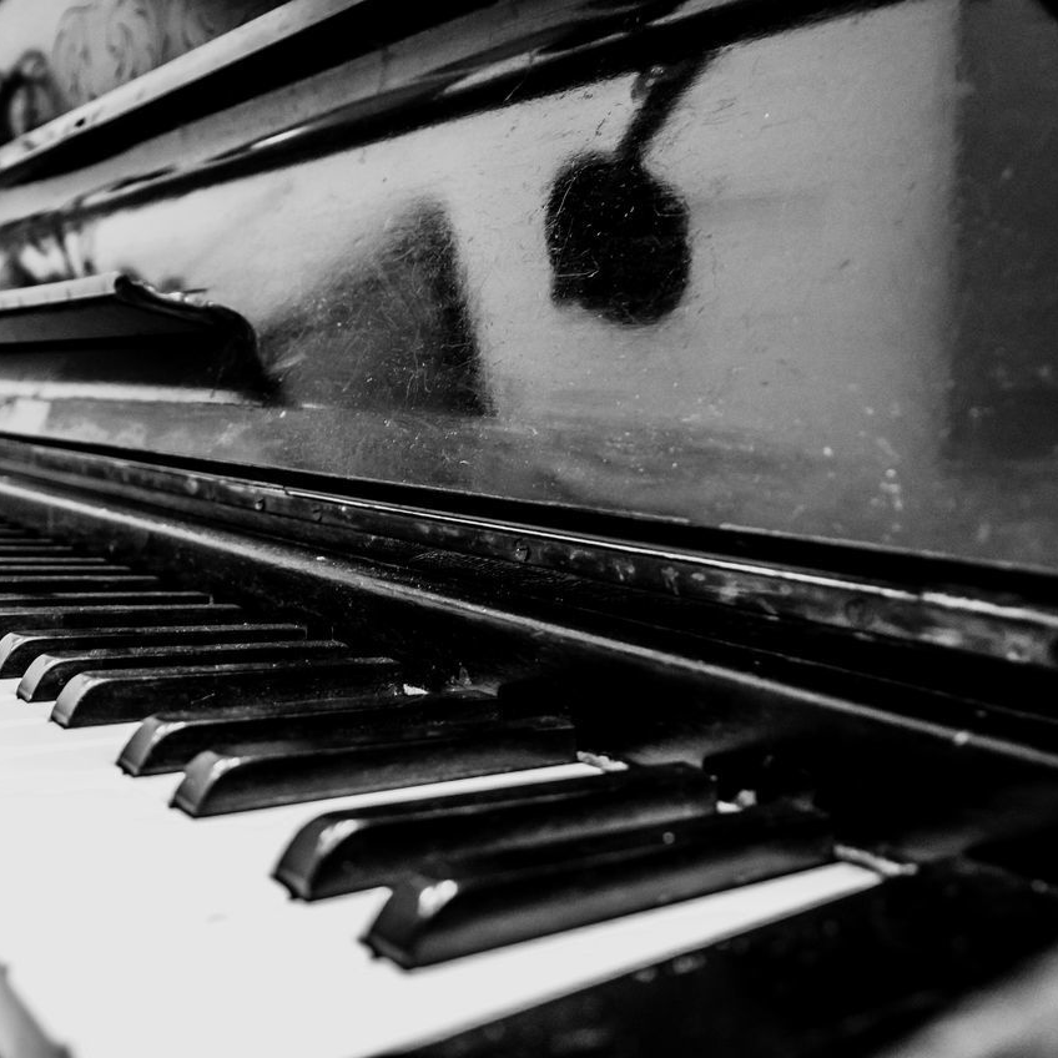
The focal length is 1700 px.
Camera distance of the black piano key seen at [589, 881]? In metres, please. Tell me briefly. Somewhere near 0.286 meters.
